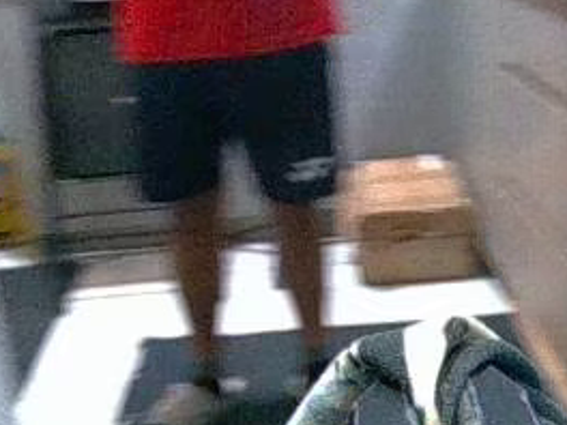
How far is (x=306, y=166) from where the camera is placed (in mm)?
1412

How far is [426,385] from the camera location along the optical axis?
3.70 inches

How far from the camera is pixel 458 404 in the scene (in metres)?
0.091

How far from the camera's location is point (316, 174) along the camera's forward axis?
4.665 feet
